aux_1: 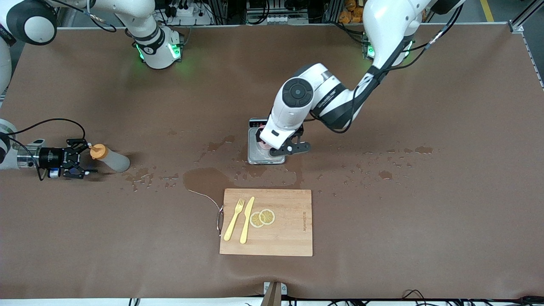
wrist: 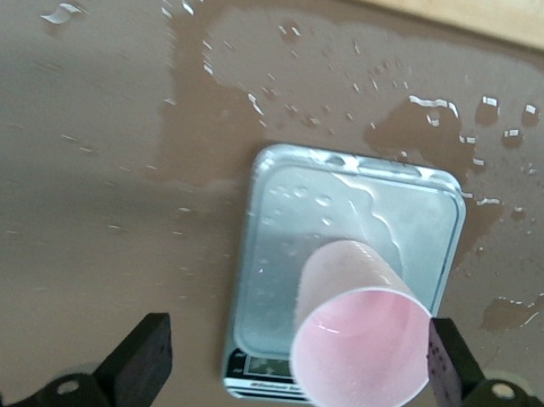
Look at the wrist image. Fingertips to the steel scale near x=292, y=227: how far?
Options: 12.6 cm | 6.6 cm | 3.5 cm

12.6 cm

